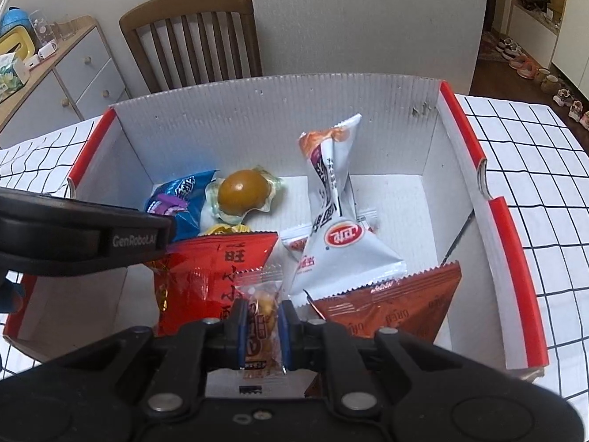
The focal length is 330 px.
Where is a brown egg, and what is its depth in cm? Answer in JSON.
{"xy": [244, 190], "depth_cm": 27.2}
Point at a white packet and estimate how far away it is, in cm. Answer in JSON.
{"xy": [345, 257], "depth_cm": 17.3}
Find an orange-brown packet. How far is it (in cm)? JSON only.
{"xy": [414, 303], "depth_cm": 14.6}
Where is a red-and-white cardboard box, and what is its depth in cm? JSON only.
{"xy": [419, 161], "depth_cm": 26.9}
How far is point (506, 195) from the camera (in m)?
0.257
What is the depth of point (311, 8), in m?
0.812
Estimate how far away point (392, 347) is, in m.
0.079
